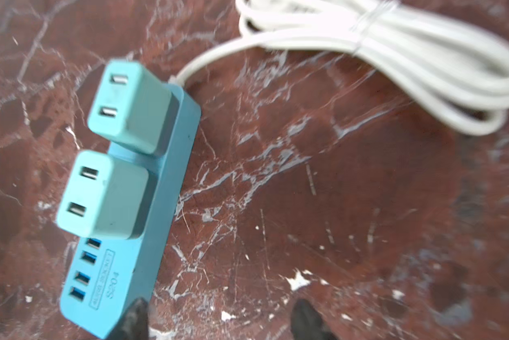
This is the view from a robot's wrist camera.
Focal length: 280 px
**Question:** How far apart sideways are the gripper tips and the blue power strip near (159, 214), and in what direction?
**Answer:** Estimate: 4.1 centimeters to the left.

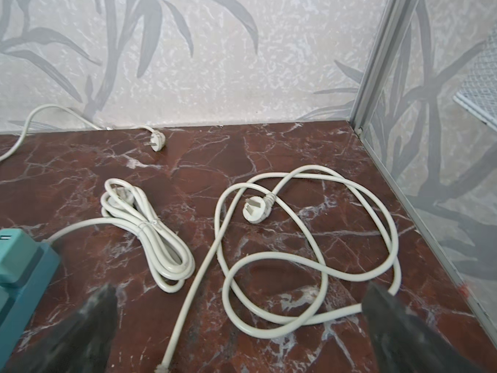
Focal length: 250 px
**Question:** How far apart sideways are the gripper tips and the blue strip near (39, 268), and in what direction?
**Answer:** Estimate: 23.2 centimeters to the left.

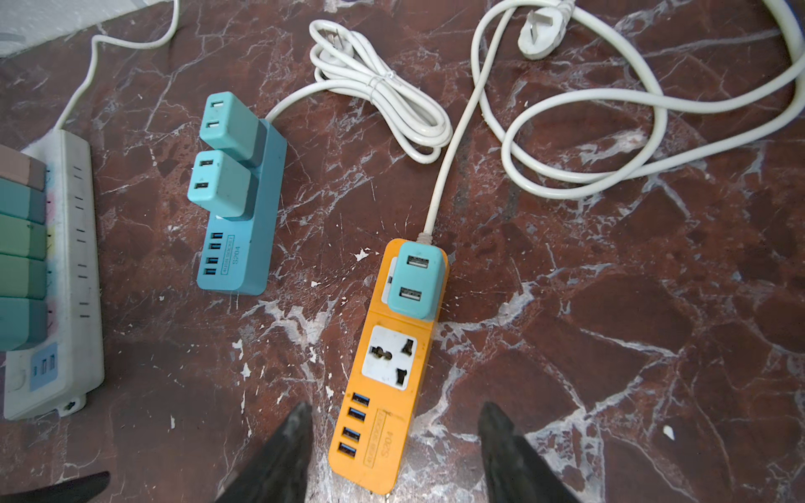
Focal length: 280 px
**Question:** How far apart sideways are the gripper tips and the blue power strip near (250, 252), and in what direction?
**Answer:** Estimate: 12.8 centimeters to the left.

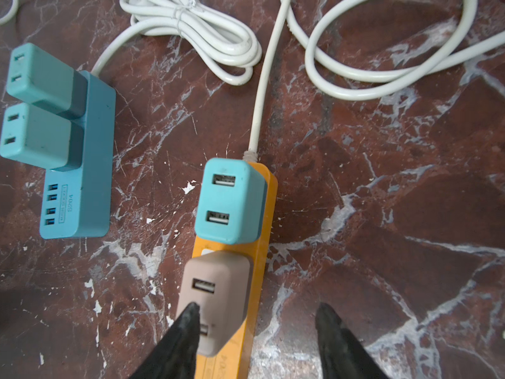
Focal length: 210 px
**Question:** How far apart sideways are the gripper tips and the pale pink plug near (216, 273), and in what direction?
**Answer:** Estimate: 2.0 centimeters to the left.

